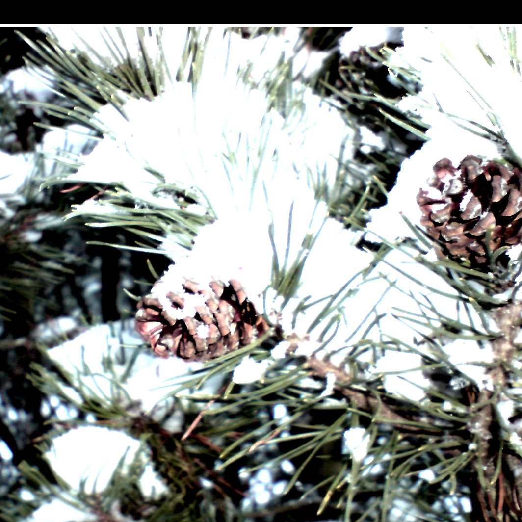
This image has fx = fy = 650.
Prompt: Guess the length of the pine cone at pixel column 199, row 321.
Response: About 0.047 m

